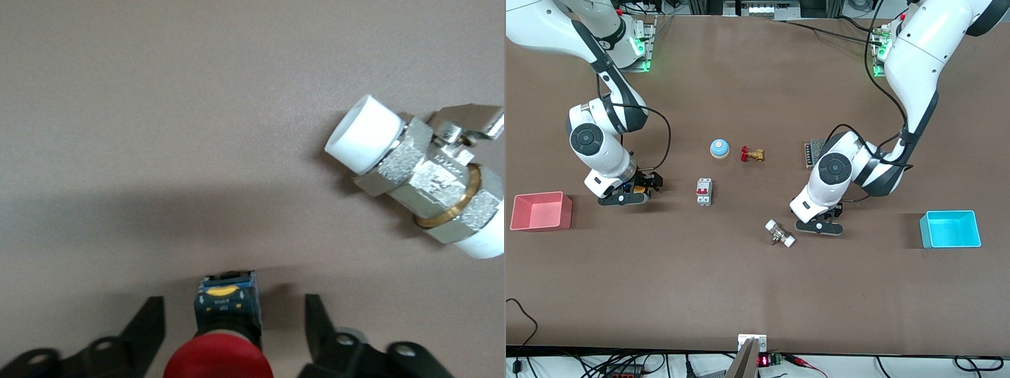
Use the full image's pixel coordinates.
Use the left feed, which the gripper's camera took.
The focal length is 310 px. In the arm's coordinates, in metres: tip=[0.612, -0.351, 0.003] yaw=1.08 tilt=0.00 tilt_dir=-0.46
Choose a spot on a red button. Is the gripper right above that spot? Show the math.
Red button: at (216, 359)
Where the gripper would land: (236, 298)
Offset right in the image ~ -0.003 m
Offset up in the image ~ 0.013 m (as if seen from straight overhead; perspective puts the point's pixel below the landing spot)
Image right, in the arm's axes = (cos(yaw), sin(yaw)) = (cos(1.08), sin(1.08)) = (0.471, 0.882)
Image up, in the arm's axes = (-sin(yaw), cos(yaw)) = (-0.882, 0.471)
Move = offset right * image right + offset up * image up = -0.003 * (0.471, 0.882) + 0.013 * (-0.882, 0.471) = (-0.013, 0.003) m
Goal = tip + move = (0.612, -0.351) + (-0.013, 0.003) = (0.599, -0.348) m
Distance to move = sqrt((-0.013)**2 + 0.003**2) = 0.013 m
Lined up (within 0.02 m)? 0.013 < 0.02, so yes
